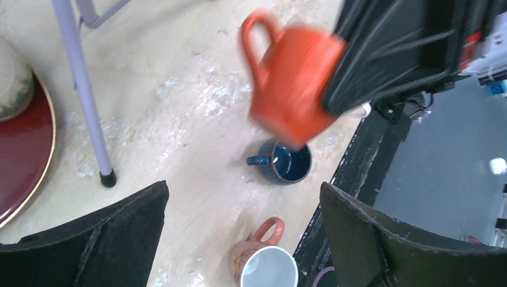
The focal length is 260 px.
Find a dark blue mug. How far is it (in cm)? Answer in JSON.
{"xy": [284, 164], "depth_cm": 46.1}
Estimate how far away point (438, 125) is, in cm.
65.1
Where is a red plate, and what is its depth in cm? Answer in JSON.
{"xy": [28, 131], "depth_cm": 33.2}
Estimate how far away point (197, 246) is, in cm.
39.6
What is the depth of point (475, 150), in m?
0.697
